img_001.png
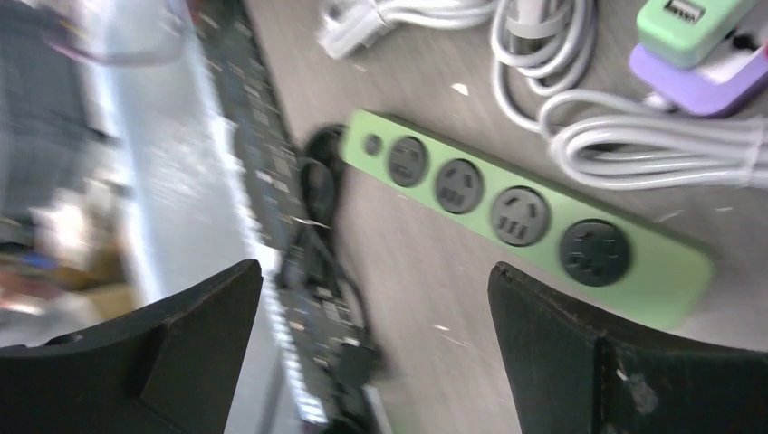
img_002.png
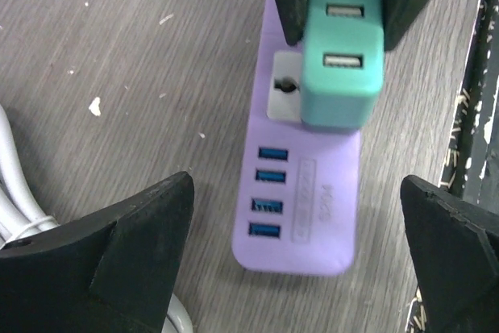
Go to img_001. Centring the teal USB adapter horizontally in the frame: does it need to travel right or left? Left.
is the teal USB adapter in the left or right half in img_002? Right.
